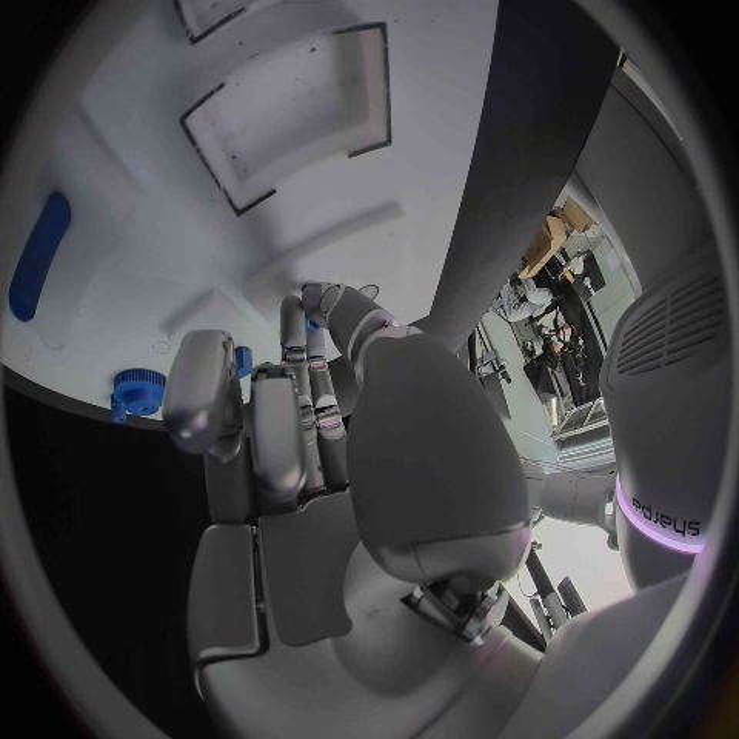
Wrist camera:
What's the 3D distance the spot at <438, 151> to the spot at <293, 205>? Reply in plain English.
roughly 8.3 cm
Which would the camera see as farther away: the spot at <337, 371> or the spot at <442, 287>? Reply in plain English.
I'd go with the spot at <337, 371>.
What is the depth value of the spot at <438, 151>? Reply in plain English.
That's 8.7 cm.
What's the straight distance from the spot at <337, 371> over to the spot at <518, 402>? Reply in plain English.
The distance is about 318.2 cm.
Which one's further back, the spot at <511, 359> or the spot at <376, 250>? Reply in plain English.
Farther: the spot at <511, 359>
I'm checking: the spot at <293, 205> further than 4 cm from the camera? Write 1 for yes and 0 for no.
1
